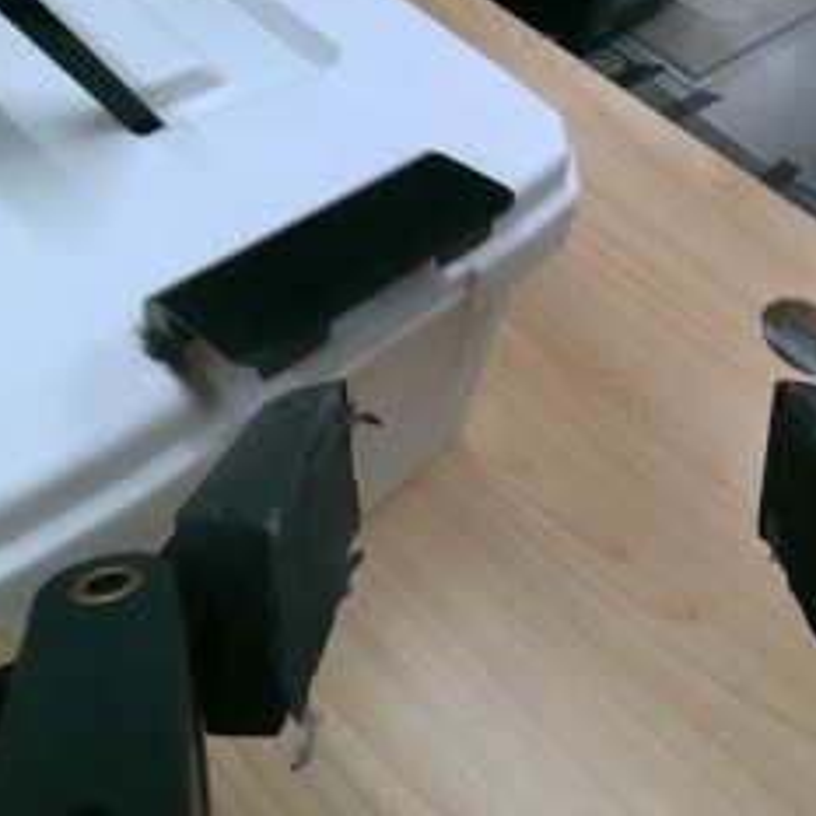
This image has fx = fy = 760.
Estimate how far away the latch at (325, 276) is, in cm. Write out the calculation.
Physical span ≈ 7.3 cm
Opposite edges: (167, 359), (500, 186)
Span in pixels = √((500 − 167)² + (359 − 186)²) = 375 px
Depth = focal length × physical span / span in pixels = 760 × 7.3 / 375 = 14.8 cm
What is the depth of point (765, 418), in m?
0.339
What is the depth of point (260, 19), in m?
0.201
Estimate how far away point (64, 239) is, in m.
0.143
